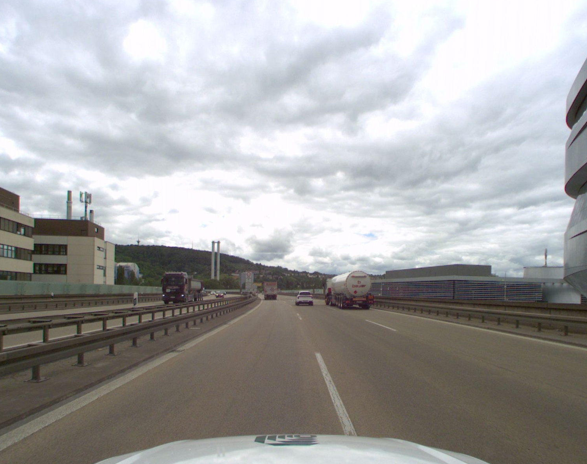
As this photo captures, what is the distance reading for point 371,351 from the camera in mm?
9468

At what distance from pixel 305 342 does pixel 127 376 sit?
5774 millimetres

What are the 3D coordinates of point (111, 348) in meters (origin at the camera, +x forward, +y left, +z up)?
(9.05, 4.57, -2.88)

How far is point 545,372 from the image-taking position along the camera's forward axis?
7.02 meters

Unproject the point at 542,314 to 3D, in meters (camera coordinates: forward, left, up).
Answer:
(15.16, -9.90, -3.26)

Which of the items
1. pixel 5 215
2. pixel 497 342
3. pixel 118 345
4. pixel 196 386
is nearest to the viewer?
pixel 196 386

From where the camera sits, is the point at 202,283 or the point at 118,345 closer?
the point at 118,345

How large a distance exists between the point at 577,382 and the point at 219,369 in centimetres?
633

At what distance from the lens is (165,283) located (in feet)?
138

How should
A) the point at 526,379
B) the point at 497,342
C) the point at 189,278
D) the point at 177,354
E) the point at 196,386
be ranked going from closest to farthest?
the point at 196,386, the point at 526,379, the point at 177,354, the point at 497,342, the point at 189,278

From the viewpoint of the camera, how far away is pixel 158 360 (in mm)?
8175

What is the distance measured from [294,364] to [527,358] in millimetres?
5343

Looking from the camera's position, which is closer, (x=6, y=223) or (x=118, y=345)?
(x=118, y=345)

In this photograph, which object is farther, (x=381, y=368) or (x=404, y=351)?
(x=404, y=351)

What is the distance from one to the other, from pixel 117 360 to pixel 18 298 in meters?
25.1

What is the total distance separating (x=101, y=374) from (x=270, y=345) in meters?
5.18

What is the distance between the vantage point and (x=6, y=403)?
4.59 metres

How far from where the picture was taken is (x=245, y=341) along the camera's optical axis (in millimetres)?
11501

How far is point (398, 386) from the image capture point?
5.80 metres

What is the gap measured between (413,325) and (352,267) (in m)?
15.4

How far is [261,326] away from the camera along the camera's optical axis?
16.7m

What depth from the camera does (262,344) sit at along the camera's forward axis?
10.7 meters

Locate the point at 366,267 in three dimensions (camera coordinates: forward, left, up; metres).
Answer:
(32.08, -6.10, -3.01)
